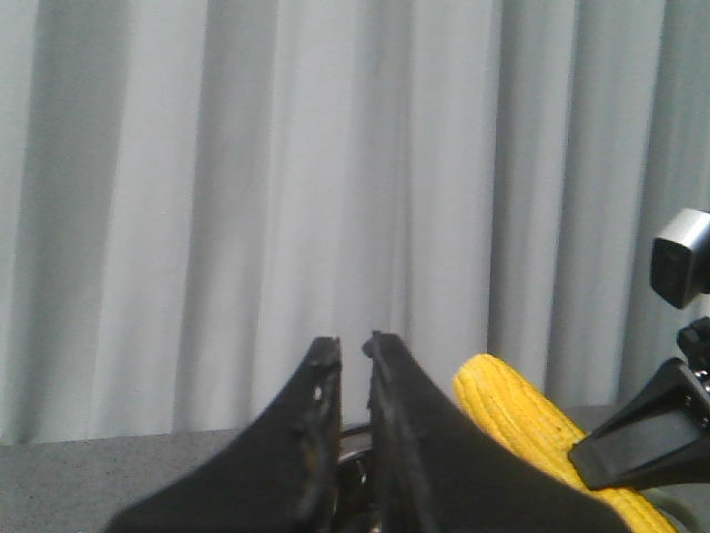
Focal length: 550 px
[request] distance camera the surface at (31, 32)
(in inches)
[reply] 23.0 inches
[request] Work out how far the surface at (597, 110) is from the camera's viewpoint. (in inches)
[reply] 30.5 inches
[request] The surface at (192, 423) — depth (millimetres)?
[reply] 694 millimetres
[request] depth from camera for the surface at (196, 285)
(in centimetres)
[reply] 67.2 centimetres
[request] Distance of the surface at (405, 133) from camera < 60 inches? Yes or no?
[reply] Yes
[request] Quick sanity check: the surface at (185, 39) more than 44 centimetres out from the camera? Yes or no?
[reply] Yes
